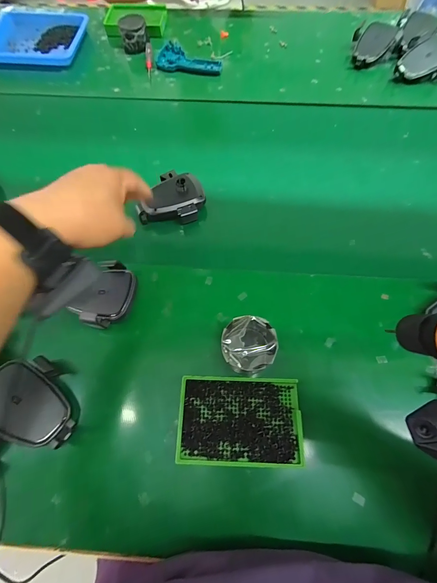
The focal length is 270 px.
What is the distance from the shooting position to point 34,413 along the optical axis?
389 mm

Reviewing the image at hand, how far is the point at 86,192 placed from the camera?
24.1cm

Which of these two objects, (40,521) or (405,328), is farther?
(40,521)

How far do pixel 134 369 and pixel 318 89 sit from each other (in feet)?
2.19

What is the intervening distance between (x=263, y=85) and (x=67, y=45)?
0.48 metres

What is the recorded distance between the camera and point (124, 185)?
0.29 meters

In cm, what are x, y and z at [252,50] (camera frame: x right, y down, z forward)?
(7.7, -55.0, 62.3)

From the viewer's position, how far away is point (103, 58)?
2.089 feet

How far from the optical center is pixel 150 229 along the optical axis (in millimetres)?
462

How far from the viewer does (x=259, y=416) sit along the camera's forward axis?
31.7 cm

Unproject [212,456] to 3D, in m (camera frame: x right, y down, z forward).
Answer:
(-0.007, 0.182, 0.301)

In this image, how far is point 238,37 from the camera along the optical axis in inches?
25.48

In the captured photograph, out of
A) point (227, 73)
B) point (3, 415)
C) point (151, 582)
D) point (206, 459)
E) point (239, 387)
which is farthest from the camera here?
point (227, 73)

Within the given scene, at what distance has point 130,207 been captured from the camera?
44.7cm

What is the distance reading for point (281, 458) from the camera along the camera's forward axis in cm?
29.1

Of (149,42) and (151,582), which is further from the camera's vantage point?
(149,42)

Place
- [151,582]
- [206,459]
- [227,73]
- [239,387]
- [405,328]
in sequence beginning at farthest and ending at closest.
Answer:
[227,73]
[239,387]
[206,459]
[151,582]
[405,328]

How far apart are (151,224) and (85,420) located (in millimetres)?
313

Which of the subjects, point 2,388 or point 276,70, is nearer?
point 2,388

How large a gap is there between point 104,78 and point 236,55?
300 millimetres

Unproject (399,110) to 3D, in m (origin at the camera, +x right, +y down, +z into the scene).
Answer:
(0.366, -0.366, 0.552)

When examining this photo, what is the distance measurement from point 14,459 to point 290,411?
33.4 centimetres

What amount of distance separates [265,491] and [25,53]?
1.00 metres
